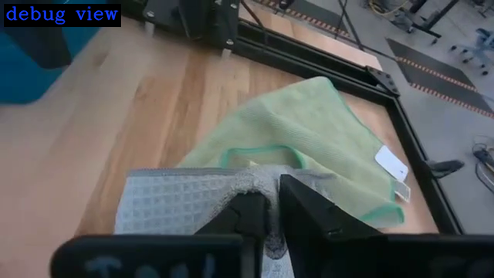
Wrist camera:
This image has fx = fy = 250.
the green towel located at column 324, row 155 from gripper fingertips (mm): 197
